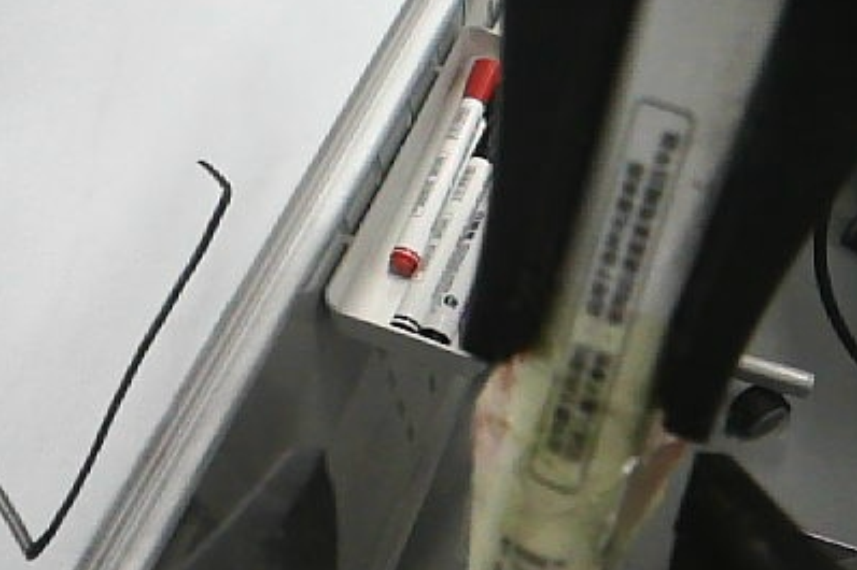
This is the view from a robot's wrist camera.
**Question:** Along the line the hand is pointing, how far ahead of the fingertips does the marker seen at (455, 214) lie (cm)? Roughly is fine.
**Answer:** Approximately 42 centimeters

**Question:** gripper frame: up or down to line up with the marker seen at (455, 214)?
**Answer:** Down

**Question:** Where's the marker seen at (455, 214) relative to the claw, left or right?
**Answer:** Left

